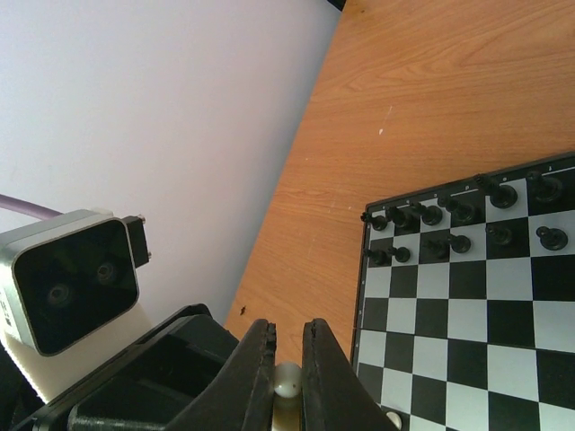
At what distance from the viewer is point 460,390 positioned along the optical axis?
26.3 cm

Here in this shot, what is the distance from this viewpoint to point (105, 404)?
115 mm

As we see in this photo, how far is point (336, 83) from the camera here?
0.589m

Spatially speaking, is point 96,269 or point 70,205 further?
point 70,205

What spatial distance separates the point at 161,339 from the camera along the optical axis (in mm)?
149

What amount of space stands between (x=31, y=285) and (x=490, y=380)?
0.283m

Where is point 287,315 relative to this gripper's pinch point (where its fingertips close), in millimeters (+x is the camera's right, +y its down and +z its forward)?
(0, 110, 399)

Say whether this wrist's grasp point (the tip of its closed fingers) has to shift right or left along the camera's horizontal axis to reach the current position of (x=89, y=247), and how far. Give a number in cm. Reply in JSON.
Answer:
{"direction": "left", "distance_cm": 7.7}

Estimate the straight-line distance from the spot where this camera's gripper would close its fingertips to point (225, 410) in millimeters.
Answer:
45

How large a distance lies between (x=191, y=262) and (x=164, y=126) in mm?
247

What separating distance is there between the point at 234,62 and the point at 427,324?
542mm

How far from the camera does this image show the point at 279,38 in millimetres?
670

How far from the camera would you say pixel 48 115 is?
514 millimetres

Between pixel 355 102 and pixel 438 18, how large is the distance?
0.149 meters

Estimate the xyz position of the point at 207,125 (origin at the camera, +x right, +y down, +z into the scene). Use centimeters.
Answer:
(-14.1, -15.8, 62.7)

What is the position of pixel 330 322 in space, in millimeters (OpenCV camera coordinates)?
(52, 131, 421)

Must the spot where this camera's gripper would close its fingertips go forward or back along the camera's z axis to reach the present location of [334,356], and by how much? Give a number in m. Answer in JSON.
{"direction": "back", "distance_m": 0.026}

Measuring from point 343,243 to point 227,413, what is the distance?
404mm

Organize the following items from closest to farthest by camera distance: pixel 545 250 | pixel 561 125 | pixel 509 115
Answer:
pixel 545 250 < pixel 561 125 < pixel 509 115

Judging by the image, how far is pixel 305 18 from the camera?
0.689 meters

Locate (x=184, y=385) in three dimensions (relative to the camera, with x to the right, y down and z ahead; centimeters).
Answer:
(-4.5, 7.5, 15.3)

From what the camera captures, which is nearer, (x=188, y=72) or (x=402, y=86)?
(x=402, y=86)

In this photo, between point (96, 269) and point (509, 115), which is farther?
point (509, 115)

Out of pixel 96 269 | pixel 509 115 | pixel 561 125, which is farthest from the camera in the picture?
pixel 509 115

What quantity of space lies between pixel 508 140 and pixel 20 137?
614 mm

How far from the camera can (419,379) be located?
0.292 meters

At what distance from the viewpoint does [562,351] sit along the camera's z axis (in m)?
0.221
